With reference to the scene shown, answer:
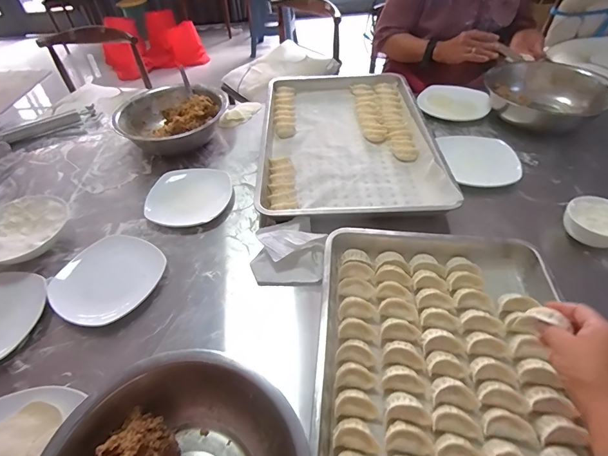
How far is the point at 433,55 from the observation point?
1.055 m

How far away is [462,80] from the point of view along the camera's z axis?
1.123 metres

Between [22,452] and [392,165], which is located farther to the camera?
[392,165]

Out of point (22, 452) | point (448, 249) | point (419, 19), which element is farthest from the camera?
point (419, 19)

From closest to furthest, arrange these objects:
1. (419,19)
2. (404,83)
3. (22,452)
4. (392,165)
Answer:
(22,452), (392,165), (404,83), (419,19)

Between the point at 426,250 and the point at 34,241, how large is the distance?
27.57 inches

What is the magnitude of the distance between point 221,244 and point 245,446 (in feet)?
1.108

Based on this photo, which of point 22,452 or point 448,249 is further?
point 448,249

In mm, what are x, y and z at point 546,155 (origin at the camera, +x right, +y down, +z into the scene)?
(529, -159, 822)

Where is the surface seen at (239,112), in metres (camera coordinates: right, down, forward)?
(-0.178, -0.318, 0.978)

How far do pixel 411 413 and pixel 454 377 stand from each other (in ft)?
0.260

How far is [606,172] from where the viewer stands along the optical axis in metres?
0.779

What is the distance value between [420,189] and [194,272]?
470 mm

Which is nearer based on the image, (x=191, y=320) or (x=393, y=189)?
(x=191, y=320)

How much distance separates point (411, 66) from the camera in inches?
43.96

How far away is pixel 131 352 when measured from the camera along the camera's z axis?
53.0cm

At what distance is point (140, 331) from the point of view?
0.548 metres

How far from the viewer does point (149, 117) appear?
94.7cm

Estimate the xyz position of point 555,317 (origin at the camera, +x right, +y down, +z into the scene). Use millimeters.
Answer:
(276, 98, 414)

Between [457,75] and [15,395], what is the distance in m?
1.274

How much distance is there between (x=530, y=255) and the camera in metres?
0.585

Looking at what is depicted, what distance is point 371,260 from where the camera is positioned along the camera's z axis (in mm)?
625

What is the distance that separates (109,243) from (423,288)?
0.568 m
